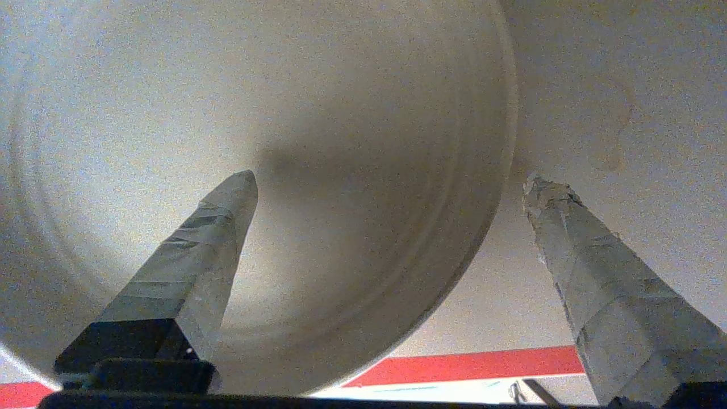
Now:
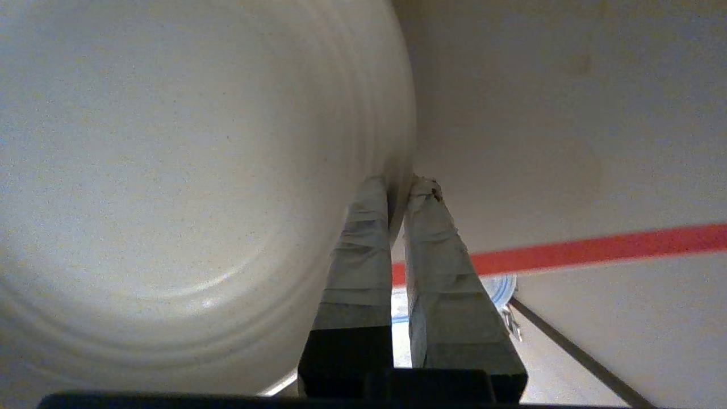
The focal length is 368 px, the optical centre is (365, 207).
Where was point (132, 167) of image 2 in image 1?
hidden
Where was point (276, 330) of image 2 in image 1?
out of view
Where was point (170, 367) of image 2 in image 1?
out of view
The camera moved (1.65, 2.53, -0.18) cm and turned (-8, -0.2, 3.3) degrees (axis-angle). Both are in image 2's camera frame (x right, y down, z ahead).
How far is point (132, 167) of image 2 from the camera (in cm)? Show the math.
Same point in image 1: hidden, so can't triangulate
Depth ≈ 17.1 cm
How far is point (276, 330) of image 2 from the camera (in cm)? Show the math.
Same point in image 1: out of view, so can't triangulate
Depth ≈ 17.2 cm
